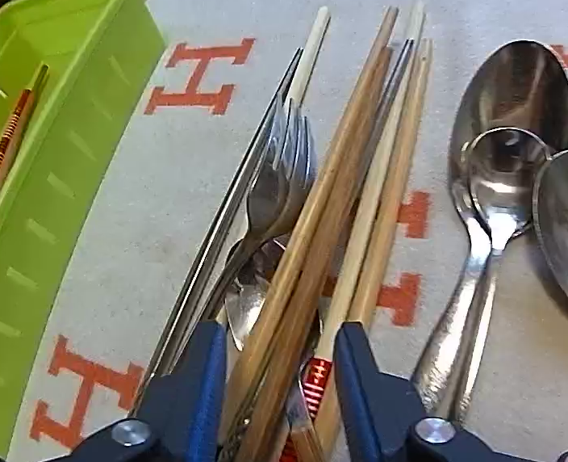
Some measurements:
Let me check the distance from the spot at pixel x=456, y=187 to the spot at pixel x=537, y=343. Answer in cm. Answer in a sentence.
The actual distance between the spot at pixel x=456, y=187 and the spot at pixel x=537, y=343 is close to 5.4 centimetres.

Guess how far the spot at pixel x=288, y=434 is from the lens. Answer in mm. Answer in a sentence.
Along the camera's viewing axis, the spot at pixel x=288, y=434 is 132 millimetres out.

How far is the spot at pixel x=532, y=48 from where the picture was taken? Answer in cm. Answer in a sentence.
The z-distance from the camera to the spot at pixel x=532, y=48 is 13.5 centimetres.

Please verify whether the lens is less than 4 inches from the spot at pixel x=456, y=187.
nope

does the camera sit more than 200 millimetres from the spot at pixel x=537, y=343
nope

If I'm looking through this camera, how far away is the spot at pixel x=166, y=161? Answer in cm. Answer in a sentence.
The camera is separated from the spot at pixel x=166, y=161 by 20.1 centimetres.

